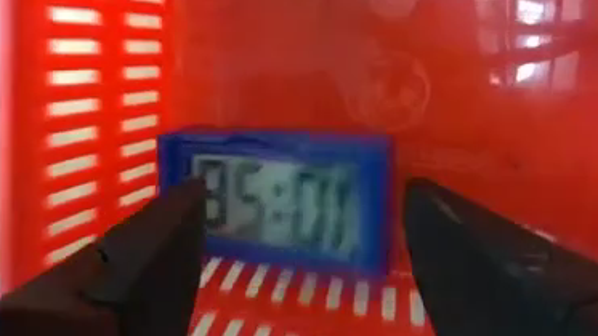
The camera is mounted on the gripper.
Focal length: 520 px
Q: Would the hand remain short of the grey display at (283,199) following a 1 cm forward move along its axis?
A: yes
